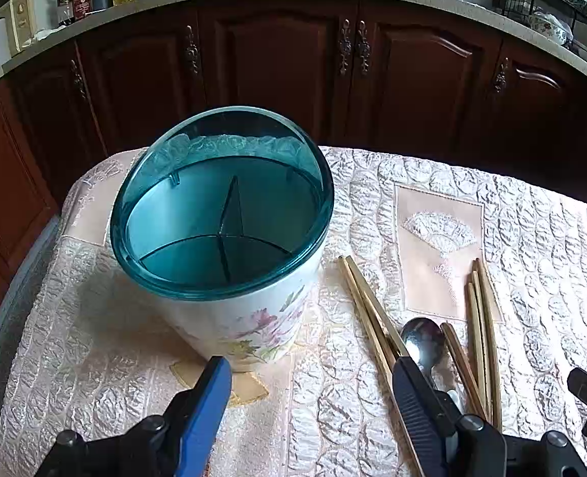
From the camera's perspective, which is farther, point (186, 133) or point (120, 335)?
point (120, 335)

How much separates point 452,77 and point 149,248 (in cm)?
86.2

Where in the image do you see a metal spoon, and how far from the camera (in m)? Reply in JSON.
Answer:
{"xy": [421, 340], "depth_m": 0.211}

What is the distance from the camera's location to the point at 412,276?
10.30 inches

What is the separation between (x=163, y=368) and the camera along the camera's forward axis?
20.1 centimetres

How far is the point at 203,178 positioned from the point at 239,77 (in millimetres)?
698

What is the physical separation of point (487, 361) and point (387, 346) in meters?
0.087

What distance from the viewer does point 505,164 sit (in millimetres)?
839

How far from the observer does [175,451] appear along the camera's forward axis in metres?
0.060

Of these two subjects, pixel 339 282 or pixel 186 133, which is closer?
pixel 186 133

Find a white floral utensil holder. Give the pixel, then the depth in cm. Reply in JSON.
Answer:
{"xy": [254, 325], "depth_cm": 14.8}

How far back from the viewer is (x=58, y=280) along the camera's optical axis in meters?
0.246

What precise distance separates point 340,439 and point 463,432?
136 mm

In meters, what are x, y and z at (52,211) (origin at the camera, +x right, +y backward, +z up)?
(-1.056, -1.067, 0.163)

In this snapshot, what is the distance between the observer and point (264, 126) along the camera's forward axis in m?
0.184

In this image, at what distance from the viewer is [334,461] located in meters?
0.159

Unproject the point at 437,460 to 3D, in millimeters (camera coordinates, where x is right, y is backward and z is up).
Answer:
(37, -58, -56)

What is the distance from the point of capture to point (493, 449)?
5.0cm
